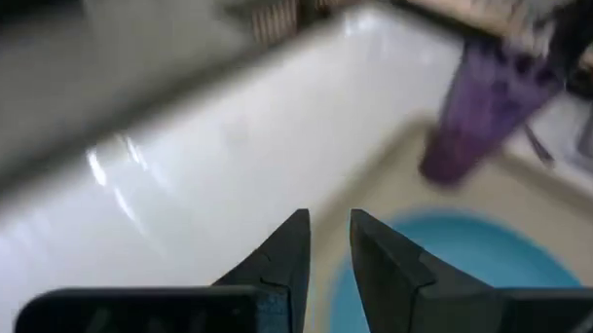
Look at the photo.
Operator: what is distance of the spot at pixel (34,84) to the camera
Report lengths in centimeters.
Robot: approx. 153.6 centimeters
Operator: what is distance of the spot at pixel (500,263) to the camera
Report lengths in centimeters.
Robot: approx. 34.0 centimeters
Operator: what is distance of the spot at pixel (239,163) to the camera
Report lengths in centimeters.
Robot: approx. 42.4 centimeters
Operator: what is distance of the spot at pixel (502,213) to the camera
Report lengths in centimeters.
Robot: approx. 39.5 centimeters
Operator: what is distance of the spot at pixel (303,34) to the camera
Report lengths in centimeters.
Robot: approx. 62.0 centimeters
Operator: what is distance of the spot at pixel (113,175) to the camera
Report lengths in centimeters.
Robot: approx. 39.9 centimeters
